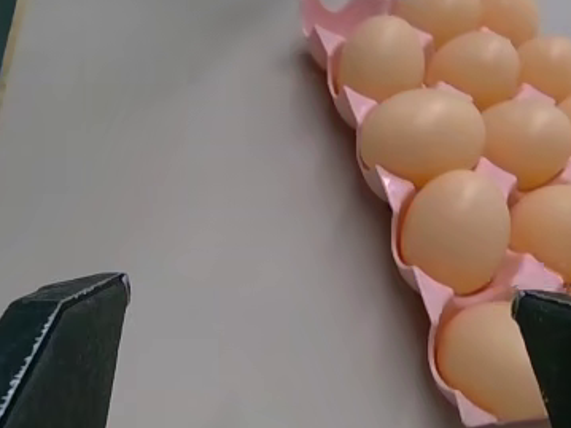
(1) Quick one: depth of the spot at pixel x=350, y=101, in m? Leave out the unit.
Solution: 0.266
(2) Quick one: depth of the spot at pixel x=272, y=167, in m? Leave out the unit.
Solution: 0.277
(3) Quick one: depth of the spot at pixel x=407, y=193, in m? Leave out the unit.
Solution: 0.238
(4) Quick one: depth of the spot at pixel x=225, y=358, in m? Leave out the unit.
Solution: 0.212
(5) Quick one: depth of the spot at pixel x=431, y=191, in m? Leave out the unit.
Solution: 0.231
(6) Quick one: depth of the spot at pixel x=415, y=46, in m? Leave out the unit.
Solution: 0.285
